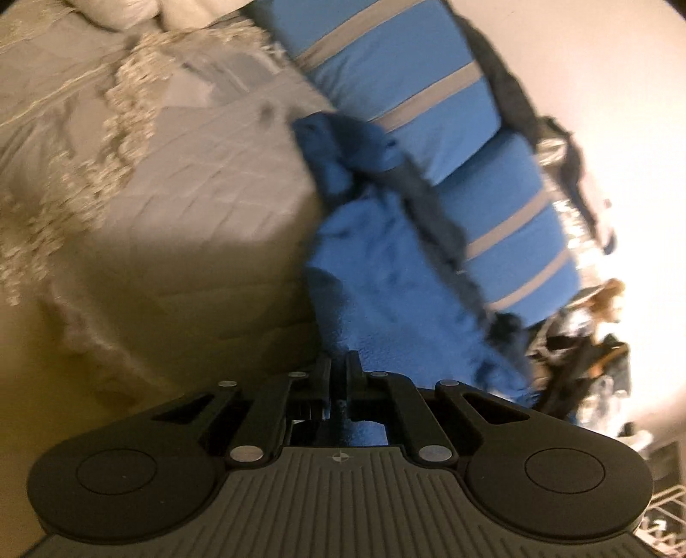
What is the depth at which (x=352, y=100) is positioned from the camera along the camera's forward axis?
51.0 cm

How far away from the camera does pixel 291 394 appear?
8.9cm

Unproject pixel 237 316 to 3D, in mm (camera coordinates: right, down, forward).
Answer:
(-86, 26, 242)

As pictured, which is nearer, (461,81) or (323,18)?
(323,18)

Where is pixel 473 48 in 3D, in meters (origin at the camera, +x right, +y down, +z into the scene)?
(0.258, -0.473, 0.459)

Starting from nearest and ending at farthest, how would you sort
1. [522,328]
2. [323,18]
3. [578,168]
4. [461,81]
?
[323,18] → [461,81] → [578,168] → [522,328]

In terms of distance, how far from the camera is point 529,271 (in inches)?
28.86

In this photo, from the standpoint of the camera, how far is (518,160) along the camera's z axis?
58.3cm

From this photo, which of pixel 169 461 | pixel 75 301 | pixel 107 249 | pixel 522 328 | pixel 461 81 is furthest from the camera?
pixel 522 328

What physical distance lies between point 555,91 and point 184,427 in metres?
1.066

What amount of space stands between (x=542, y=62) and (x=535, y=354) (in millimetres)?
882

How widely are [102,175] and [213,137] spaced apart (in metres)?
0.137

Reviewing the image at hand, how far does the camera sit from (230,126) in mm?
314

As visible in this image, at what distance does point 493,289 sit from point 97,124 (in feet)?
2.795

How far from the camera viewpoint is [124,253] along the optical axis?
184 mm

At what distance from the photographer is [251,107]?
0.354 m

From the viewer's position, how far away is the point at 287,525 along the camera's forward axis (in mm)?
40

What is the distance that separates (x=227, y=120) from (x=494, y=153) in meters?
0.545

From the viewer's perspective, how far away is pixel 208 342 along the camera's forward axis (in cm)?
21.5

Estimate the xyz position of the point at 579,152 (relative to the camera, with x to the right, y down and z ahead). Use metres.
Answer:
(0.648, -0.364, 0.631)

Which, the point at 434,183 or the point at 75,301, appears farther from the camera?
the point at 434,183

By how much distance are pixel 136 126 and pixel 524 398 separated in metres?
0.975

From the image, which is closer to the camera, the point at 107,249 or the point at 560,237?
the point at 107,249
